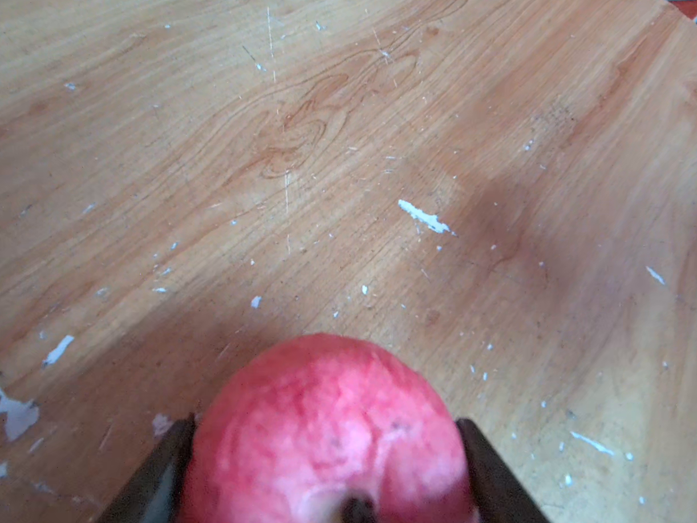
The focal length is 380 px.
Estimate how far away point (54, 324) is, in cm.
13.5
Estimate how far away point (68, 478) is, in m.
0.119
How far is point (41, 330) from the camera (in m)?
0.133
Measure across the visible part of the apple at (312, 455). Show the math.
Real size ≈ 5.6 cm
Edge pixels: (191, 455), (464, 455)
Size in the image = 464 - 191 = 273 px
